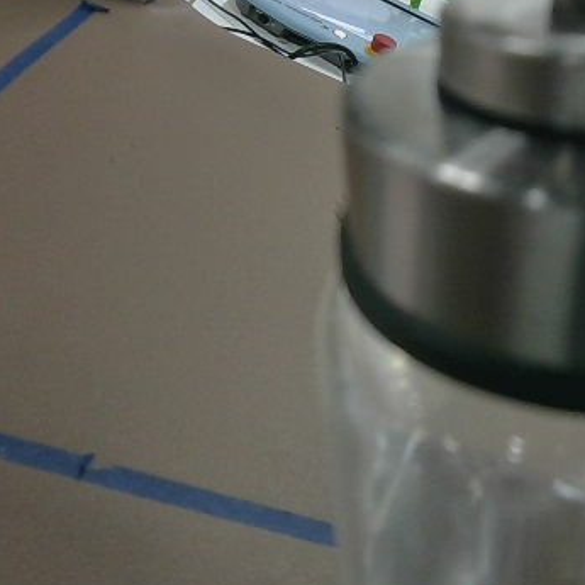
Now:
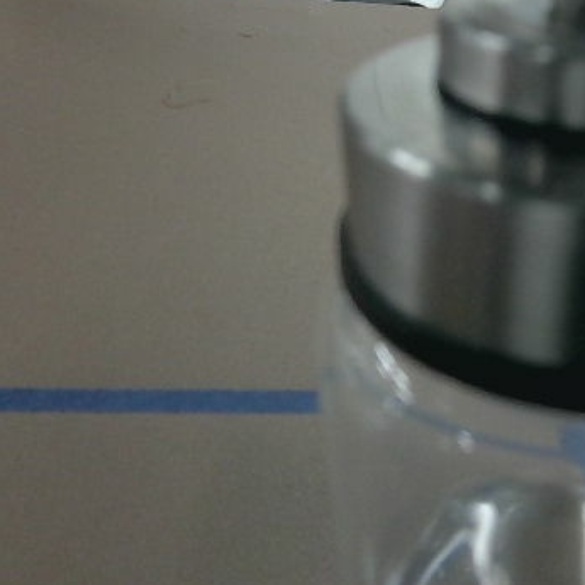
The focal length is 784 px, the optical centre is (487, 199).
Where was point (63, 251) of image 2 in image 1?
[289, 368]
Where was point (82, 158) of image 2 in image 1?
[284, 262]
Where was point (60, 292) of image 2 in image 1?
[294, 412]
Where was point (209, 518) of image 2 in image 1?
out of view
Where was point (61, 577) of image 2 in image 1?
out of view
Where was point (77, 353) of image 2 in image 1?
[319, 483]
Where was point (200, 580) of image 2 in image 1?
out of view
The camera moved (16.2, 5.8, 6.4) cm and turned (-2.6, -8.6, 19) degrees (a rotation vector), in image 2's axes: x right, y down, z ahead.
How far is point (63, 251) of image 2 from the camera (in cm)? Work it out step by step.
Same point in image 1: (289, 368)
Lens distortion: small
With the camera's turn undone = (289, 368) rotated by (2.6, 8.6, -19) degrees = (467, 363)
Shift in x = 467 − 63 = 404 px
Pixels from centre = 467 − 487 = -20 px
Depth = (focal length × move right − pixels from centre × move ahead) ÷ shift = (784 × 16.2 − (-20) × 6.4) ÷ 404 = (12700.8 − (-128)) ÷ 404 = 12828.8 ÷ 404 = 31.8 cm
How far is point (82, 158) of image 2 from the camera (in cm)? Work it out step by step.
Same point in image 1: (284, 262)
Lens distortion: small
With the camera's turn undone = (284, 262) rotated by (2.6, 8.6, -19) degrees = (429, 268)
Shift in x = 429 − 82 = 347 px
Pixels from centre = 429 − 487 = -58 px
Depth = (focal length × move right − pixels from centre × move ahead) ÷ shift = (784 × 16.2 − (-58) × 6.4) ÷ 347 = (12700.8 − (-371.2)) ÷ 347 = 13072 ÷ 347 = 37.7 cm
